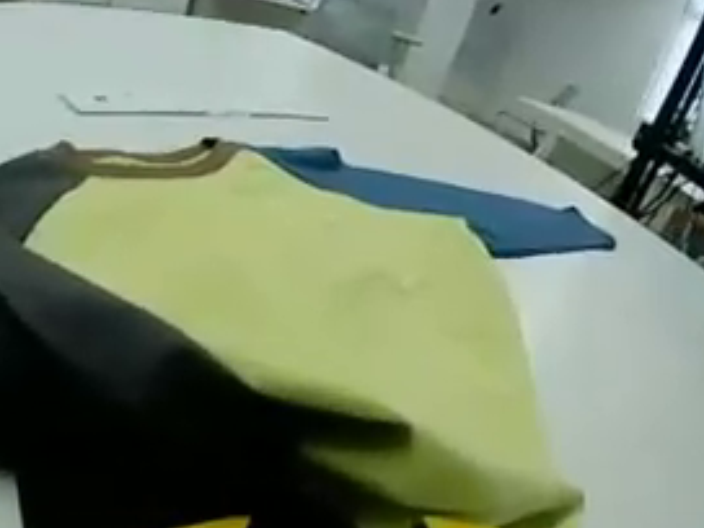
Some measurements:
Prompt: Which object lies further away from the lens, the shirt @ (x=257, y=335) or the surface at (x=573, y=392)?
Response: surface at (x=573, y=392)

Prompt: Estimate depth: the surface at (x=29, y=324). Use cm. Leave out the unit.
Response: 12.8

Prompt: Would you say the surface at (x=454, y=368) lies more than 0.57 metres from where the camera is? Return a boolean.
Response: false

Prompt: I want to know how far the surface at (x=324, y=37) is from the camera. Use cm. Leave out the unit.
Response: 284.9

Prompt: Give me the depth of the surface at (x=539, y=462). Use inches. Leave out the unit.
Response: 8.1

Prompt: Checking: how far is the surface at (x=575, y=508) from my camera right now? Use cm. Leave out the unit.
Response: 16.6

